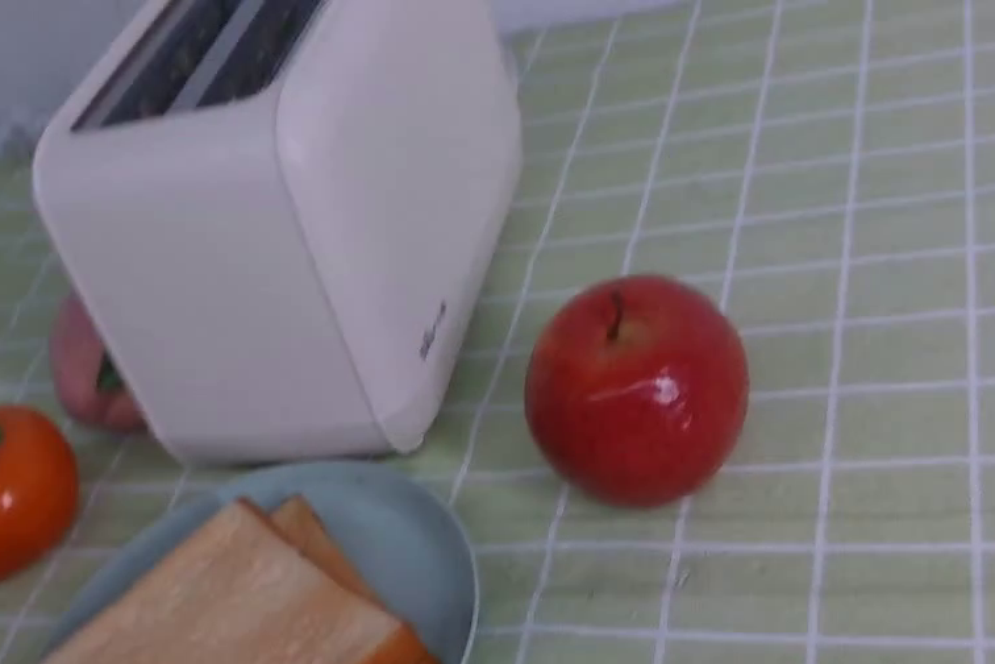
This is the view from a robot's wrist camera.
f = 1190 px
Depth estimate for the apple @ (636,390), please. Measure in cm. Use a full sentence.
Seen from the camera, the apple @ (636,390) lies at a depth of 40.7 centimeters.
In the real world, how wide is the apple @ (636,390)? Measure in cm. Use a full sentence.
The true width of the apple @ (636,390) is 7.9 centimeters.
At what distance from the camera does the plate appear? Measure in cm. Use a full sentence.
Measured from the camera, the plate is 48.6 centimeters away.
